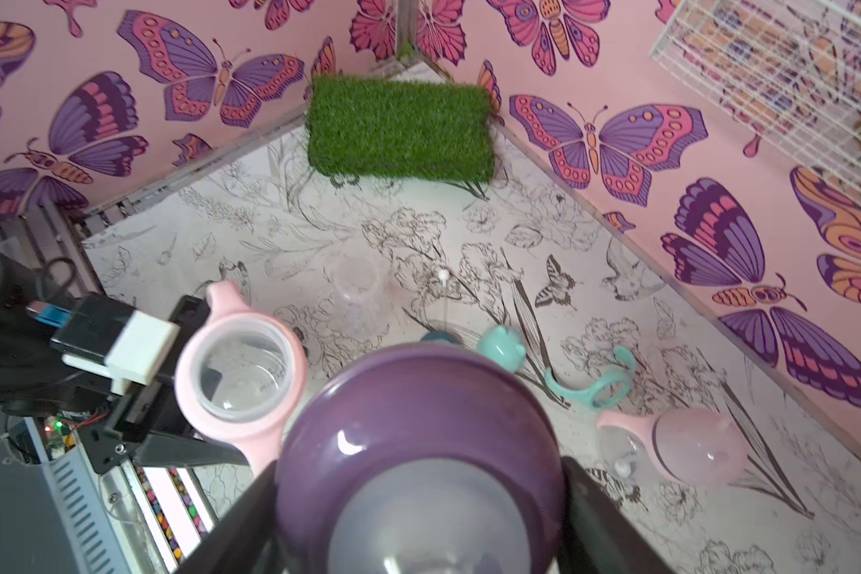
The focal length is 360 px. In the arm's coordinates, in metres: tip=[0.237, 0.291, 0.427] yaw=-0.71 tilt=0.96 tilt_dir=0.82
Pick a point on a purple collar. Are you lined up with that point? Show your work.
Purple collar: pixel (415, 405)
Going straight down, the gripper lands at: (422, 481)
Gap right in the picture: about -0.004 m
Gap up in the picture: about 0.012 m
Picture right, in the arm's axes = (cos(yaw), sin(yaw)) = (cos(-0.71), sin(-0.71)) = (0.758, -0.652)
Picture up, in the arm's axes = (-sin(yaw), cos(yaw)) = (0.652, 0.758)
Move = gap right * picture right + gap up * picture up = -0.004 * (0.758, -0.652) + 0.012 * (0.652, 0.758) = (0.005, 0.012) m
Target = tip + move = (0.237, 0.291) + (0.005, 0.012) = (0.242, 0.303) m
Length of the move = sqrt(0.005^2 + 0.012^2) = 0.013 m
Lined up (within 0.02 m)? 0.013 < 0.02, so yes
